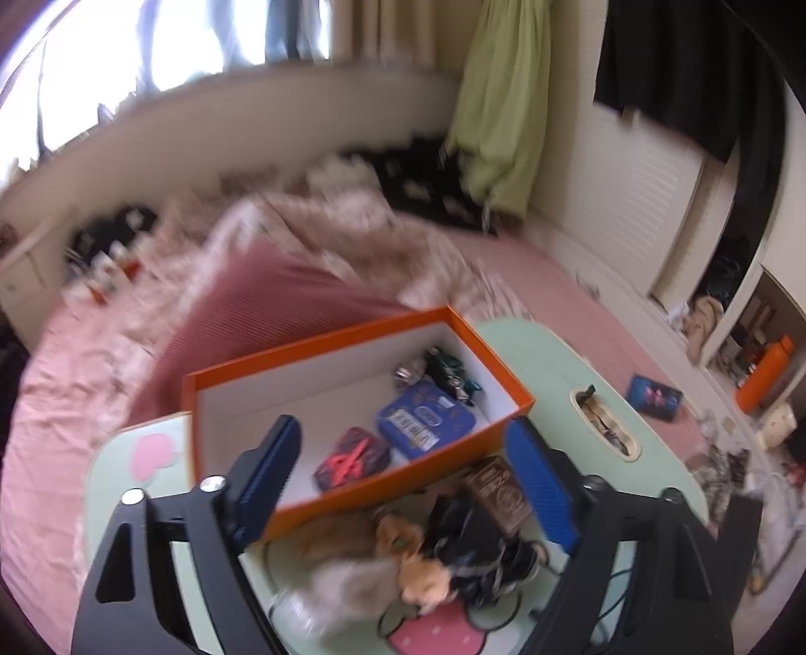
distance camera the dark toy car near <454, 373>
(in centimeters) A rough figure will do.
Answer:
It's 26 centimeters away.
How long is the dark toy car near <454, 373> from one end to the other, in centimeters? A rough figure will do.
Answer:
It's 6 centimeters long.
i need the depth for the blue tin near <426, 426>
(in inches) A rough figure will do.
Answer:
9 inches or so.
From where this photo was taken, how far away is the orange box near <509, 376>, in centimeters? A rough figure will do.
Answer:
Estimated at 23 centimeters.
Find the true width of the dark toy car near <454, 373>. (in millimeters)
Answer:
I'd put it at 29 millimeters.
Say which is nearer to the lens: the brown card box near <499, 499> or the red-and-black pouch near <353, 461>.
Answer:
I'd say the brown card box.
